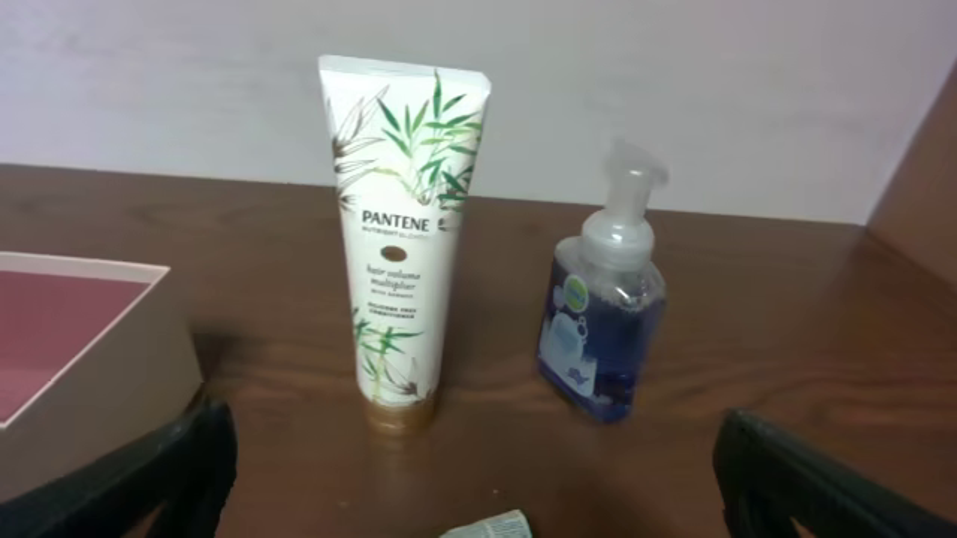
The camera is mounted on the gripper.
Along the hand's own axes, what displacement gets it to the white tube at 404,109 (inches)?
left 1.2 / up 1.8 / forward 5.8
